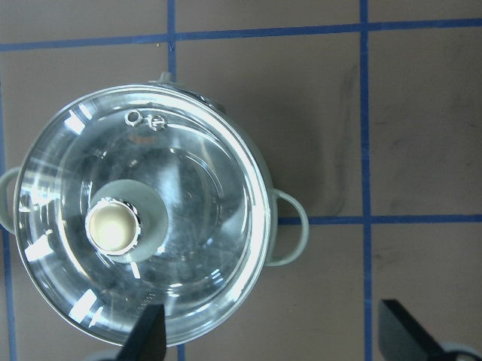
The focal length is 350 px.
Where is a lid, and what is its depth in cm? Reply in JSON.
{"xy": [143, 203], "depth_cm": 27.9}
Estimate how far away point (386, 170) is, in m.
0.434
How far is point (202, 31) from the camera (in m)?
0.443
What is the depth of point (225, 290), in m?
0.328
